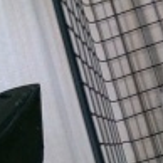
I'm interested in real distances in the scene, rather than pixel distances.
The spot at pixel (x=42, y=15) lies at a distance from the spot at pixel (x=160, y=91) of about 9cm.
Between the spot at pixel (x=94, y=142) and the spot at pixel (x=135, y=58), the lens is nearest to the spot at pixel (x=94, y=142).
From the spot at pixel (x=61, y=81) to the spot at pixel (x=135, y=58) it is 5cm.
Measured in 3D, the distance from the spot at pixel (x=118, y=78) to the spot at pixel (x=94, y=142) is 9cm.
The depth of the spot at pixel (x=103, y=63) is 23cm.
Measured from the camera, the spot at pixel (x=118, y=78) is 23cm away.
